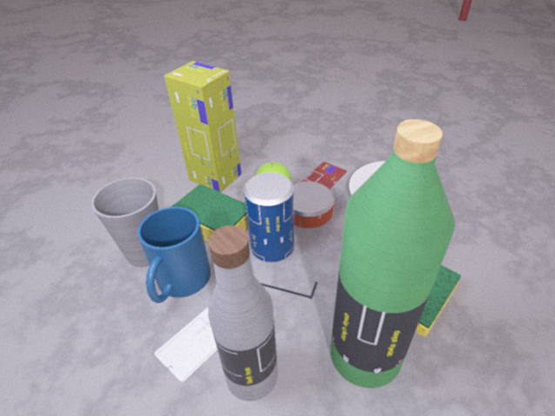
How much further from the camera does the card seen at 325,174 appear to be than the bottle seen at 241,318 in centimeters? 39.3
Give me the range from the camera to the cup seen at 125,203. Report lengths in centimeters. 57.8
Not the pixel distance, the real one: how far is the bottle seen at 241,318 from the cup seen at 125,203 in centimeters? 31.9
